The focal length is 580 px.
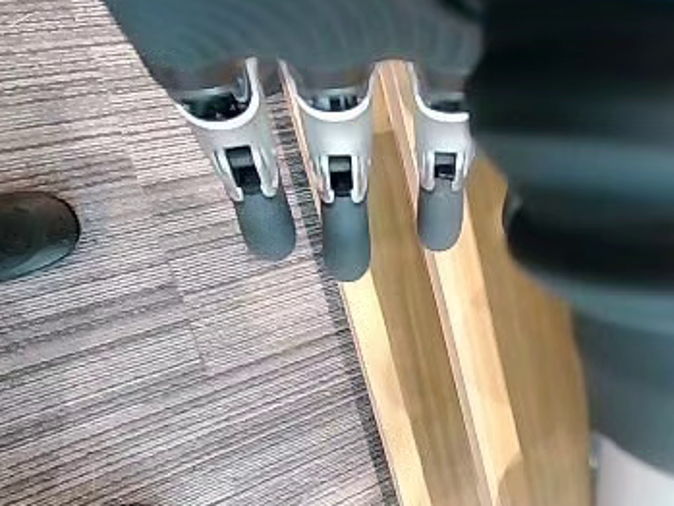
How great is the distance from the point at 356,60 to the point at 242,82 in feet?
0.12

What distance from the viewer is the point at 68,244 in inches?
19.97

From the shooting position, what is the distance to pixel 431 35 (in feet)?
0.20

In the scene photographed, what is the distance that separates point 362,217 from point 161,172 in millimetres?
427

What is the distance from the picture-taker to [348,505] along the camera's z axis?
0.60 metres

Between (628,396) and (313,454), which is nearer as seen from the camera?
(628,396)

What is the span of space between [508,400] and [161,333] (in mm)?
329

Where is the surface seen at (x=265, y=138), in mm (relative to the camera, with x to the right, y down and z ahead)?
(-15, -24, 131)

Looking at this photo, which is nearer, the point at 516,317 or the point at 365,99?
the point at 365,99

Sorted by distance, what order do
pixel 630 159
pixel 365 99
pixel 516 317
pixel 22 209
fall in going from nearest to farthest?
pixel 630 159 < pixel 365 99 < pixel 516 317 < pixel 22 209

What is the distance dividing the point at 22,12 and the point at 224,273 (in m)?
0.25

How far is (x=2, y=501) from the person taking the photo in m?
0.49

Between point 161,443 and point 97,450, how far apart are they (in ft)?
0.17

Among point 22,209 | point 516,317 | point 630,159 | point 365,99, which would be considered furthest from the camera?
point 22,209

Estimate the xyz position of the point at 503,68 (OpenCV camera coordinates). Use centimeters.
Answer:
(1.4, -1.5, 5.1)

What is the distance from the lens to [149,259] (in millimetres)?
537

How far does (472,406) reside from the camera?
350 mm

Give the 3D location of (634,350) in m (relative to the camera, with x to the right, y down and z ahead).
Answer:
(0.023, 0.007, 0.042)

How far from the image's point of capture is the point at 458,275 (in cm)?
34.3

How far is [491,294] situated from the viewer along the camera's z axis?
34.3 cm

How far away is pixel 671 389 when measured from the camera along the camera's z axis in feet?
0.12

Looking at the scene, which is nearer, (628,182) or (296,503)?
(628,182)

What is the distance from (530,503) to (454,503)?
0.690 feet
